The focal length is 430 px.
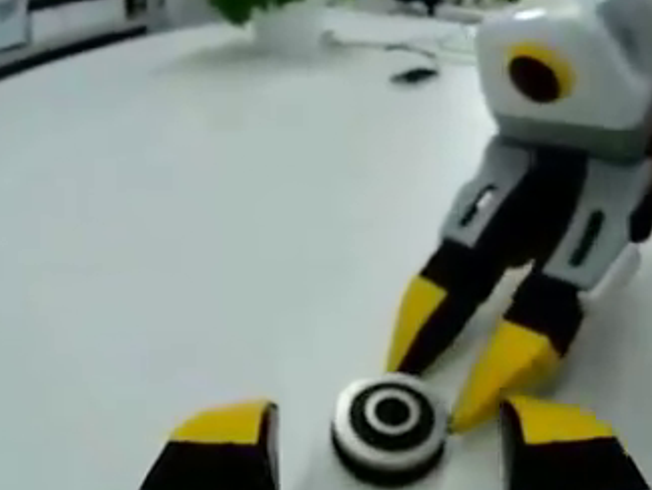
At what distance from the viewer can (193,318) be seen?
209 millimetres

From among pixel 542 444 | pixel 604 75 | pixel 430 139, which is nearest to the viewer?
pixel 542 444

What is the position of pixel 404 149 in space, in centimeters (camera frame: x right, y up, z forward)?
(7.3, 8.9, 38.8)

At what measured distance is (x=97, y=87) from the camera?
23.74 inches

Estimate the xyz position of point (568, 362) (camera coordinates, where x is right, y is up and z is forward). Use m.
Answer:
(0.117, -0.061, 0.181)

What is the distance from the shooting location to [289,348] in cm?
19.5

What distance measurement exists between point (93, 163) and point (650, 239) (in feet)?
1.618

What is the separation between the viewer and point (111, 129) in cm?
43.2

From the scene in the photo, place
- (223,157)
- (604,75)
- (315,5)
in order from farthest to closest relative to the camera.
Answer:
(315,5)
(223,157)
(604,75)

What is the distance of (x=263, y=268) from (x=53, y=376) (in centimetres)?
13.3

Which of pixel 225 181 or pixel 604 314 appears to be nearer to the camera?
pixel 604 314

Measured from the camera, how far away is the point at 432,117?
0.476 metres

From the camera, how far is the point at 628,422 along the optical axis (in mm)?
147

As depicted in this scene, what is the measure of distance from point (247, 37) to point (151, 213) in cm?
86.7

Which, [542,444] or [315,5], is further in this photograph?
[315,5]

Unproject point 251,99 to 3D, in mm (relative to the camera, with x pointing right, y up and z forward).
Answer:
(-98, 182, 517)

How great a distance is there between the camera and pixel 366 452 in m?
0.133

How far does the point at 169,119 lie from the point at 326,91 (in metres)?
0.216

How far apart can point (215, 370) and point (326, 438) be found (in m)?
0.059

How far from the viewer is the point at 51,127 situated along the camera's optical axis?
45.0 centimetres

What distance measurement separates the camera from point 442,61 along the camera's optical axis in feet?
2.603

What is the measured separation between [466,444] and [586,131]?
13.6 centimetres

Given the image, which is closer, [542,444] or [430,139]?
[542,444]
